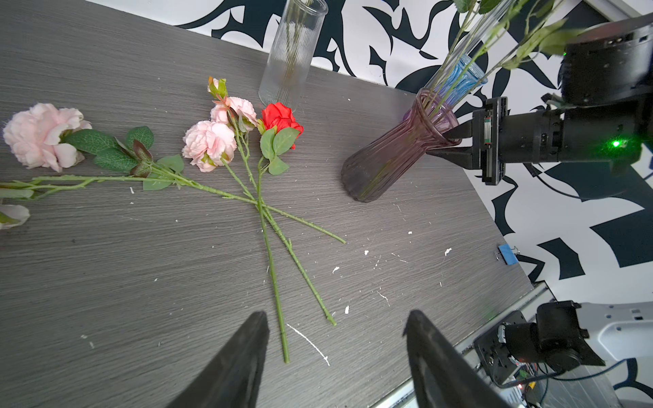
Does the gripper move away from the red rose when it travels right? Return JSON.

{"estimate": true}

Along the camera's axes, how far is it from the red rose at x=277, y=116 to the frilly pink bloom at x=209, y=139 in each of left/right, up/down and forward/back? In millimetres, please. Count right and down and forward as positive. Return JSON.

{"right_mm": -83, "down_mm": 56, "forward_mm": -74}

